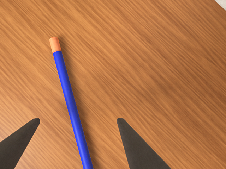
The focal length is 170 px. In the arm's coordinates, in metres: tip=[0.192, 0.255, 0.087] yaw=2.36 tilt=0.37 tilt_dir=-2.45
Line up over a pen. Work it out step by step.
Pen: pixel (71, 103)
Where the gripper would land: (79, 119)
Error right in the picture ≈ -0.007 m
Error up in the picture ≈ 0.013 m
Picture right, in the arm's axes = (cos(yaw), sin(yaw)) = (cos(2.36), sin(2.36)) = (-0.710, 0.704)
Picture up, in the arm's axes = (-sin(yaw), cos(yaw)) = (-0.704, -0.710)
Move = error right × picture right + error up × picture up = -0.007 × (-0.710, 0.704) + 0.013 × (-0.704, -0.710) = (-0.004, -0.014) m
Goal = tip + move = (0.192, 0.255) + (-0.004, -0.014) = (0.188, 0.241) m
Length of the move = √((-0.004)² + (-0.014)²) = 0.015 m
Lined up to begin with (within 0.02 m)? 0.015 < 0.02, so yes
